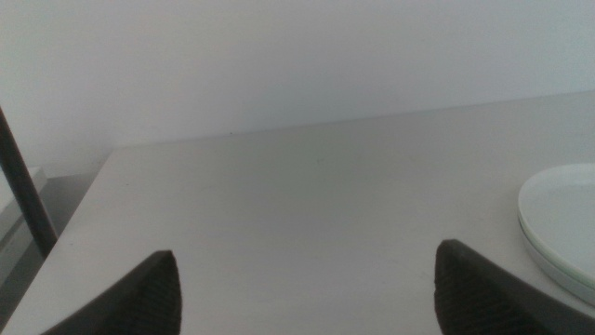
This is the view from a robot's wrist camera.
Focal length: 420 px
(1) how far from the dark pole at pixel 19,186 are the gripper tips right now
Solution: 38.0 centimeters
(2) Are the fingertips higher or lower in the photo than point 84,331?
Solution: higher
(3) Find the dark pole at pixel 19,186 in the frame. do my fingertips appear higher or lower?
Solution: lower
